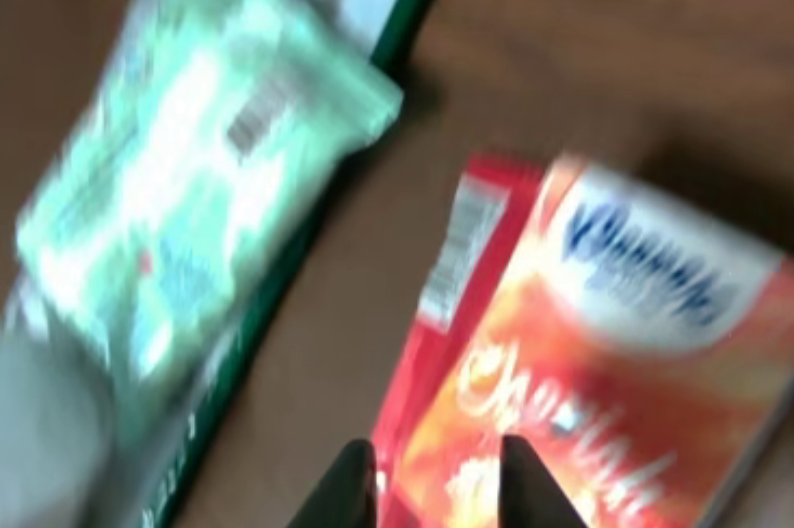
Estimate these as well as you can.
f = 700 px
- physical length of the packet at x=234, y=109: 4.7 inches.
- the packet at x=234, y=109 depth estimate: 7.4 inches.
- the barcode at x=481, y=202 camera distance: 6.6 inches.
